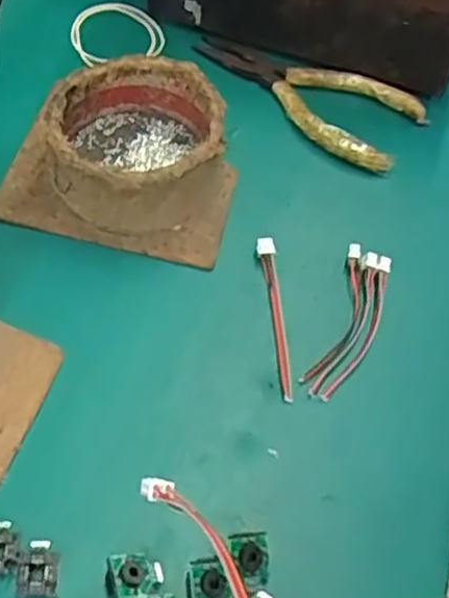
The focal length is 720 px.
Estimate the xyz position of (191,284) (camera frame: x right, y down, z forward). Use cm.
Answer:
(-1.5, -0.7, 32.9)

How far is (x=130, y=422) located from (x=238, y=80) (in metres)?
0.209

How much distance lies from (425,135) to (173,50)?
150 millimetres

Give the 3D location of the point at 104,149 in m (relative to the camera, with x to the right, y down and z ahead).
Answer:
(-0.061, -0.077, 0.360)

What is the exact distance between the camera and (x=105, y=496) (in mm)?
276

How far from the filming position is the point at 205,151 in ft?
1.040

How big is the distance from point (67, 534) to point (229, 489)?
0.061 meters

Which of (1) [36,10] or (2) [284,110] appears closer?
(2) [284,110]

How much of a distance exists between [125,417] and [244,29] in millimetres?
236

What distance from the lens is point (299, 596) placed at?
0.878ft

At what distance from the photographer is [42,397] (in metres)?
0.292

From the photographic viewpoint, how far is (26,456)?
0.920ft

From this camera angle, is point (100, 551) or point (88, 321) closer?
point (100, 551)

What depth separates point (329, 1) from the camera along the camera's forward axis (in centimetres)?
37.1

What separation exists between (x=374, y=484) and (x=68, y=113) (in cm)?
21.6

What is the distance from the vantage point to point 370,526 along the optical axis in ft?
0.937

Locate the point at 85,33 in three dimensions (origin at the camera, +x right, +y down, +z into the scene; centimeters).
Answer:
(-8.2, -15.8, 40.9)

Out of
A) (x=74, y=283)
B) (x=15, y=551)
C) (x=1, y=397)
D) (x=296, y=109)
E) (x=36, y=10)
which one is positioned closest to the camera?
(x=15, y=551)

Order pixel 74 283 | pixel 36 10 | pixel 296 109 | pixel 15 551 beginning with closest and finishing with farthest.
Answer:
pixel 15 551, pixel 74 283, pixel 296 109, pixel 36 10

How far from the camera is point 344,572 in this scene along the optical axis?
27.5 cm

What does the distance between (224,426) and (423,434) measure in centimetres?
8.0

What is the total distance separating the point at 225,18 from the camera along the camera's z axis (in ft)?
1.319

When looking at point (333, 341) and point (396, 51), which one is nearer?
point (333, 341)
